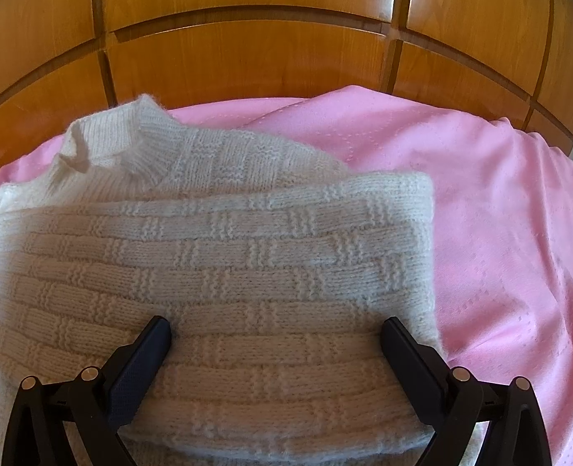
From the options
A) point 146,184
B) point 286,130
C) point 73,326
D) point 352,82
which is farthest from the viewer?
point 352,82

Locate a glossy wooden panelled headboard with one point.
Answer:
(256,48)

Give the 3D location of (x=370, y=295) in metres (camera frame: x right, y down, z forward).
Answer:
(0.039, 0.029, 0.113)

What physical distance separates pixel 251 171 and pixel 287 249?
0.206 feet

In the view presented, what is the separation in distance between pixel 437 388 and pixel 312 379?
0.164 ft

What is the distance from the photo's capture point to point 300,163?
0.539 ft

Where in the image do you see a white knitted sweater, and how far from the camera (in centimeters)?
(235,255), 12.7 centimeters

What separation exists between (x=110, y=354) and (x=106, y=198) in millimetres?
115

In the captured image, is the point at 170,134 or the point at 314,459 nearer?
the point at 314,459

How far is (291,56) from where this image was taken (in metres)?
0.28

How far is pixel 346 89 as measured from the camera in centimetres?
26.9

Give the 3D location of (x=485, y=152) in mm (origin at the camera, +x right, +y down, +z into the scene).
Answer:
(266, -114, 256)

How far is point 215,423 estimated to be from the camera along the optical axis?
0.07 metres

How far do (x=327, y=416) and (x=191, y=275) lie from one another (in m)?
0.09

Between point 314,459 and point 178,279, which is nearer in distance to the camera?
point 314,459

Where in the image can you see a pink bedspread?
(505, 243)

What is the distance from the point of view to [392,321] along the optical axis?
98 millimetres

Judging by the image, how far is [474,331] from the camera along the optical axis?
0.403 ft

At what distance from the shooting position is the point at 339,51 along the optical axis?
0.918 feet

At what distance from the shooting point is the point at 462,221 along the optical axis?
183 millimetres
